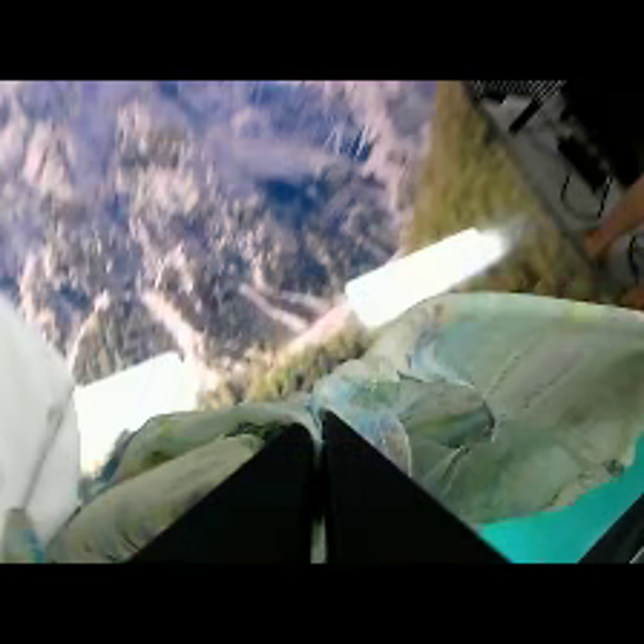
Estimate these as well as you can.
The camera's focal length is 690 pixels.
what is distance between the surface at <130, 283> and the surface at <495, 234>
20 inches
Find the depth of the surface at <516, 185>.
40 inches
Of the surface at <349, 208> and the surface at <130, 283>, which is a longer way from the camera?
The surface at <349, 208>
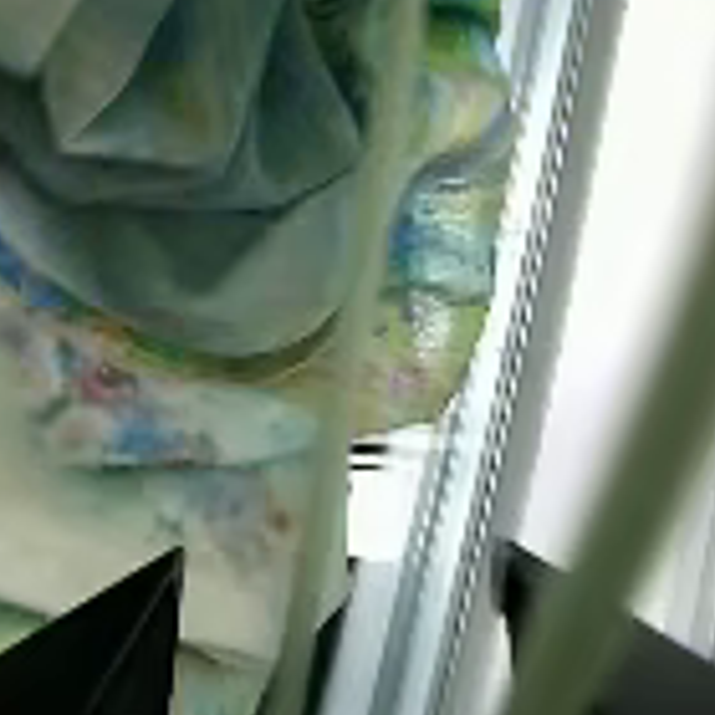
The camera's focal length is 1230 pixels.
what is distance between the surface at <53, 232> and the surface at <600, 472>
7 inches
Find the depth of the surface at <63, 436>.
9 inches
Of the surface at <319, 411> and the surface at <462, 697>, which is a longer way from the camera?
The surface at <462, 697>
